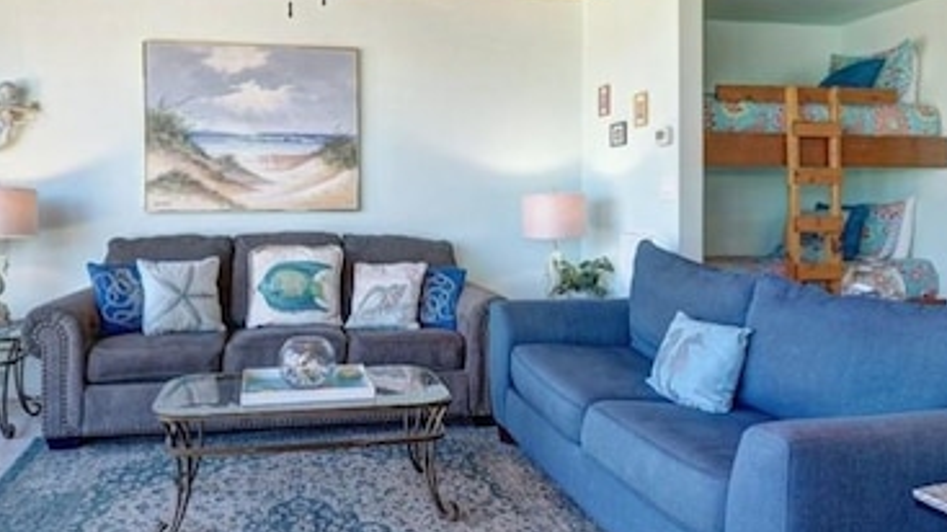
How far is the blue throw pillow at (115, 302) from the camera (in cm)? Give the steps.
Edges: (110, 262), (124, 334)
True size ~ 37.7 cm
Apparent size = sqrt((124 - 110)**2 + (334 - 262)**2) = 73 px
Focal length ~ 670 px
Depth = focal length * true size / apparent size = 670 * 37.7 / 73 = 346.0 cm
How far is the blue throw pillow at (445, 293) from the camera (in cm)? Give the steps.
Edges: (447, 265), (435, 329)
True size ~ 35.3 cm
Apparent size = sqrt((447 - 435)**2 + (329 - 265)**2) = 65 px
Depth = focal length * true size / apparent size = 670 * 35.3 / 65 = 363.9 cm
